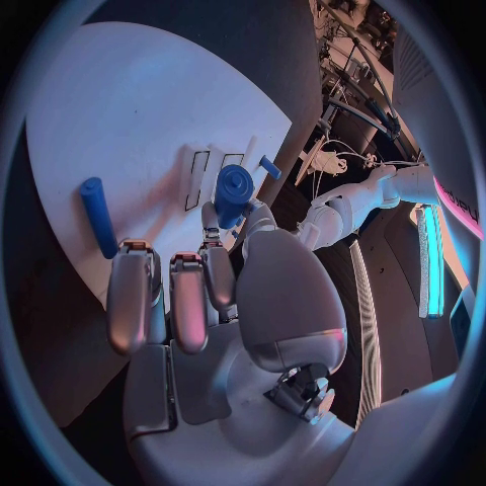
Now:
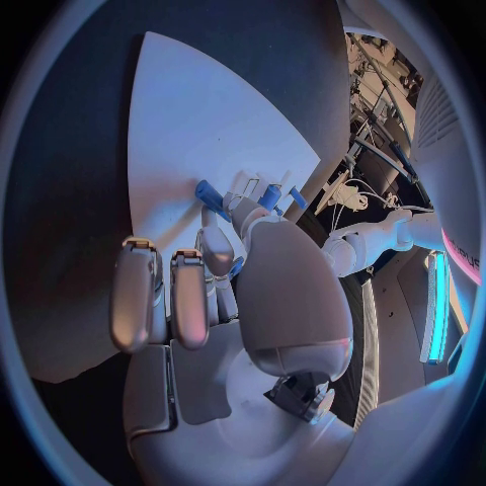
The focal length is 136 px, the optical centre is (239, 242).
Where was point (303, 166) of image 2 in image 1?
[272, 131]
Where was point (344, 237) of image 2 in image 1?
[328, 203]
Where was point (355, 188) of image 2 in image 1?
[333, 153]
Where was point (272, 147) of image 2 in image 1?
[225, 108]
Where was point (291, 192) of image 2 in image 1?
[261, 163]
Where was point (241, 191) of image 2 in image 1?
[190, 171]
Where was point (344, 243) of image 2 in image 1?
[328, 209]
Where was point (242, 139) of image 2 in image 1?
[175, 103]
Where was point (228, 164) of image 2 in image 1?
[163, 140]
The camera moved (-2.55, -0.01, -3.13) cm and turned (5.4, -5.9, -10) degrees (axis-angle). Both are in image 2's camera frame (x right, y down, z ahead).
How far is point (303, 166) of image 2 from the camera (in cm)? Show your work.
In image 1: (272, 131)
Lens distortion: too large to triangulate
Depth ≈ 24.8 cm
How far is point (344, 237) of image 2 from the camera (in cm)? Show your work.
In image 1: (328, 203)
Lens distortion: too large to triangulate
Depth ≈ 32.9 cm
